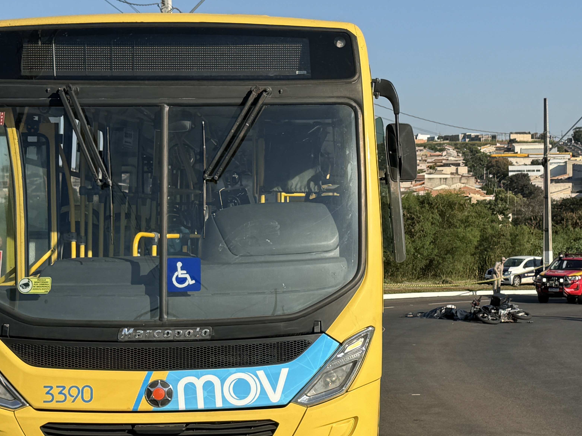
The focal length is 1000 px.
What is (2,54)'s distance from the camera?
6412 mm

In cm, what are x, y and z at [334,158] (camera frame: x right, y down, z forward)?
(28, -38, 634)

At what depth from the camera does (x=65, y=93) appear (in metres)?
6.27

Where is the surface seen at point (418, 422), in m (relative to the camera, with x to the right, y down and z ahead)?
(1.32, 2.13, 10.25)

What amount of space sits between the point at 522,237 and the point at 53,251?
53.6 m

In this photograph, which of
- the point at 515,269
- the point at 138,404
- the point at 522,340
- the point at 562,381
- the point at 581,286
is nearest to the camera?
the point at 138,404

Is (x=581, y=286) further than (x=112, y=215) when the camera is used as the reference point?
Yes

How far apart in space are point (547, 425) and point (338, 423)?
4870mm

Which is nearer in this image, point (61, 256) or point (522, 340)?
point (61, 256)

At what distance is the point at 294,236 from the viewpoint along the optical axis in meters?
6.22

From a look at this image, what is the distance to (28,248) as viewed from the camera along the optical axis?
20.2 feet

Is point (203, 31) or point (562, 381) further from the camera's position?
point (562, 381)

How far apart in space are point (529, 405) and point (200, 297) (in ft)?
22.2

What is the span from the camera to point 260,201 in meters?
6.24

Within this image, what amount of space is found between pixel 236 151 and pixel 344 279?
1.04m

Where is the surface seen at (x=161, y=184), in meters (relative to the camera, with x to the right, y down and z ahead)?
(-0.77, -0.20, 6.10)

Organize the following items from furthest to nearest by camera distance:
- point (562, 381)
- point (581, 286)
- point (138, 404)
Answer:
point (581, 286), point (562, 381), point (138, 404)

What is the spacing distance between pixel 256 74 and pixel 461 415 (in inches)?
225

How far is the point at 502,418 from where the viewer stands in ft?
34.5

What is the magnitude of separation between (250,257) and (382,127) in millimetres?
1346

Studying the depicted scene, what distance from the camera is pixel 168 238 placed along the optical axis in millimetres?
6049

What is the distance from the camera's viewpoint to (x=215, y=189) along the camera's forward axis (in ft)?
20.1

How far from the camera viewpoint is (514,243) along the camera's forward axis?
188 feet
